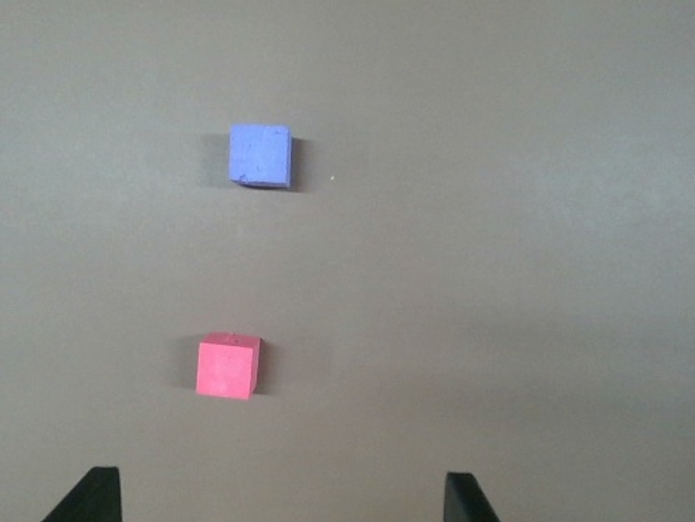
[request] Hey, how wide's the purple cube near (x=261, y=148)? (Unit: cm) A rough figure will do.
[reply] 6 cm
